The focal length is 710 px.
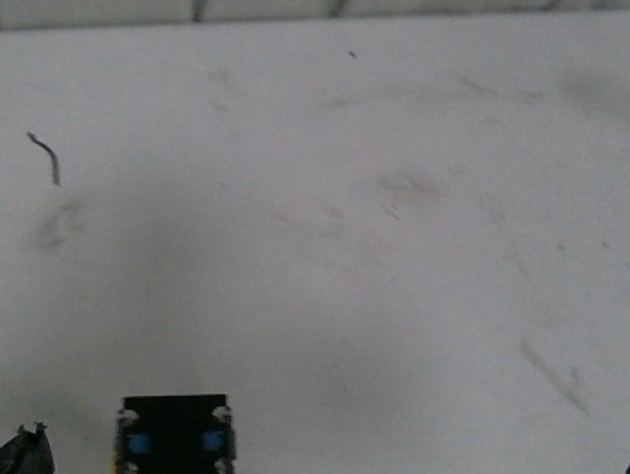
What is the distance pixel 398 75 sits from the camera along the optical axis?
1.363ft

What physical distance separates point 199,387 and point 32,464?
20.6 centimetres

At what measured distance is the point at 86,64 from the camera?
37.5 cm

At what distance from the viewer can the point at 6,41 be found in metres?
0.37

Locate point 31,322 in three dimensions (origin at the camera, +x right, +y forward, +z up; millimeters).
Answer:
(-121, 292, -36)

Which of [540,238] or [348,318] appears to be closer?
[348,318]

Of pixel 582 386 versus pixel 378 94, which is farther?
pixel 378 94

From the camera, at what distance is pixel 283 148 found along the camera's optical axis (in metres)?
0.37

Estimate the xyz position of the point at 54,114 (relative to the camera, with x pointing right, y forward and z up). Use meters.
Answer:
(-0.132, 0.354, 0.062)

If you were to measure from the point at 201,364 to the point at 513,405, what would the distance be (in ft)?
0.46

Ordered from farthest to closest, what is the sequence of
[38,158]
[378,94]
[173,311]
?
1. [378,94]
2. [38,158]
3. [173,311]

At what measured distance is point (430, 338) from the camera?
326 mm

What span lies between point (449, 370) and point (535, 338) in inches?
1.89

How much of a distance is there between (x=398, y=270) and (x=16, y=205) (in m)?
0.18

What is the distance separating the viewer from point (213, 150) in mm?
361

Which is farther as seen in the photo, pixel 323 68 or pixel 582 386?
pixel 323 68

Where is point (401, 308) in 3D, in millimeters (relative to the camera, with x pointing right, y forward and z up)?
(40, 332, -33)

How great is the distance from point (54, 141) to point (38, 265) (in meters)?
0.07

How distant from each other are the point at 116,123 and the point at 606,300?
0.26 meters

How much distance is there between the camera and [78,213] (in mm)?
325

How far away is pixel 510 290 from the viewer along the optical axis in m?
0.35

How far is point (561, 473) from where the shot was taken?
303 millimetres

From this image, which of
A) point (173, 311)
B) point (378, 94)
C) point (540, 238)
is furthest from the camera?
point (378, 94)
